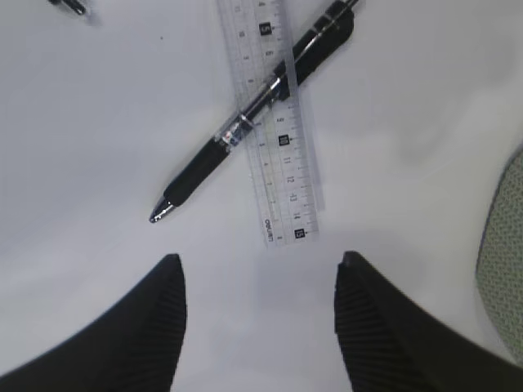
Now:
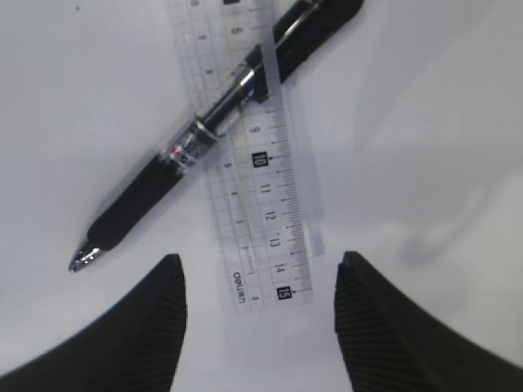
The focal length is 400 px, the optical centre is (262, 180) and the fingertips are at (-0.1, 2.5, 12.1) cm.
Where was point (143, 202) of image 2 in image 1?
[204, 170]
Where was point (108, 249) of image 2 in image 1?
[179, 204]
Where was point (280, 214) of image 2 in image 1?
[297, 178]
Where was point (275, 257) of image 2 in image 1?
[293, 208]
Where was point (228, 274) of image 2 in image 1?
[261, 221]
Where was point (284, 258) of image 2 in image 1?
[300, 209]
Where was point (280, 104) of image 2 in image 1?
[297, 101]
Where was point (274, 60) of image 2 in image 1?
[294, 72]
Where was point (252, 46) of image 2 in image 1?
[279, 62]
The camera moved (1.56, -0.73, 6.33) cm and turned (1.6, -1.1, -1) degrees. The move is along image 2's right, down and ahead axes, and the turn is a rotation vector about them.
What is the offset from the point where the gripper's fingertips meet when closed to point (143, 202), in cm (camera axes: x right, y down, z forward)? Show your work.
In image 1: (204, 170)
Lens distortion: small
Without the rotation = (204, 170) rotated by (-1.6, 1.1, 1) degrees = (212, 180)
Disparity in x = 212 − 143 = 69 px
Pixels from centre = 212 − 262 = -50 px
Depth = (focal length × move right − pixels from centre × move ahead) ÷ disparity = (400 × 1.56 − (-50) × 6.33) ÷ 69 = (624 − (-316.5)) ÷ 69 = 940.5 ÷ 69 = 13.6 cm
Right of the camera = (x − centre x) × depth ÷ focal length = (143 − 262) × 13.6 ÷ 400 = -4.0 cm
Down from the camera = (y − centre y) × depth ÷ focal length = (202 − 180) × 13.6 ÷ 400 = 0.7 cm
Offset = (right, down, depth) − fingertips = (-4.0, 0.7, 13.6) − (-0.1, 2.5, 12.1) = (-3.9, -1.8, 1.5) cm
Between the fingers? no
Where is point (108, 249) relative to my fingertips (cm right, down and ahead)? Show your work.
In image 1: (179, 204)
Lens distortion: small
Without the rotation = (179, 204) rotated by (-1.6, 1.1, 1) degrees = (186, 214)
Disparity in x = 186 − 108 = 78 px
Pixels from centre = 186 − 262 = -76 px
Depth = (focal length × move right − pixels from centre × move ahead) ÷ disparity = (400 × 1.56 − (-76) × 6.33) ÷ 78 = (624 − (-481.08)) ÷ 78 = 1105.08 ÷ 78 = 14.2 cm
Right of the camera = (x − centre x) × depth ÷ focal length = (108 − 262) × 14.2 ÷ 400 = -5.5 cm
Down from the camera = (y − centre y) × depth ÷ focal length = (249 − 180) × 14.2 ÷ 400 = 2.4 cm
Offset = (right, down, depth) − fingertips = (-5.5, 2.4, 14.2) − (-0.1, 2.5, 12.1) = (-5.4, -0.1, 2.1) cm
Between the fingers? no
